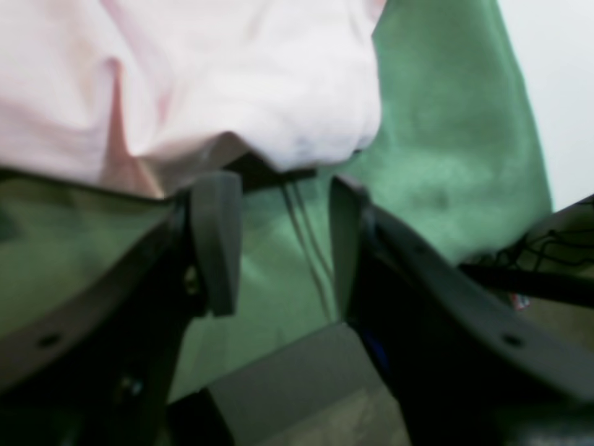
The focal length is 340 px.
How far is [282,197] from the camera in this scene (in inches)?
8.13

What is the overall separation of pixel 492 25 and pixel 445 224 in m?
0.142

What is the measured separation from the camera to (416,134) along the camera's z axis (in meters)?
0.229

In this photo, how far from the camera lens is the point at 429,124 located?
231 millimetres

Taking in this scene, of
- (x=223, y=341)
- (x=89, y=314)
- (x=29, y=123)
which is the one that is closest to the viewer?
(x=89, y=314)

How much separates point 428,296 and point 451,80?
216mm

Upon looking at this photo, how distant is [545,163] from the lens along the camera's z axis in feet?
0.821

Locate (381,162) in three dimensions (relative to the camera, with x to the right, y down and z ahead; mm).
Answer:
(55, -39, 224)

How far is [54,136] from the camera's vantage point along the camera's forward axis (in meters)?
0.141

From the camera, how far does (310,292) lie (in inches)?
8.35

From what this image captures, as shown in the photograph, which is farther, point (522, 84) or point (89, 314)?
point (522, 84)

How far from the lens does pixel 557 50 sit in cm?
26.4

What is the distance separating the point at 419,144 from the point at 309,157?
9.3 centimetres

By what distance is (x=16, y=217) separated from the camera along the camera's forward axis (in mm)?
169

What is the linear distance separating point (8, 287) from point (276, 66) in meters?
0.177

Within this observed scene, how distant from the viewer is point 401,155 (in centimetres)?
22.7

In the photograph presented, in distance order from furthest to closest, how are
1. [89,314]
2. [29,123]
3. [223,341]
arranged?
[223,341], [29,123], [89,314]

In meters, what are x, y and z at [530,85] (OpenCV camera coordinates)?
(0.173, -0.102, 0.257)

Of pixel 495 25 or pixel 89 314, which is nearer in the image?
pixel 89 314

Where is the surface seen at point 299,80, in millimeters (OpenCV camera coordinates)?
(1, -69, 165)

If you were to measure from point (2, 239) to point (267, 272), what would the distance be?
14.1cm

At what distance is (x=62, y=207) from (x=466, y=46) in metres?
0.272

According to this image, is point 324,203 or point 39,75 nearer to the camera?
point 39,75
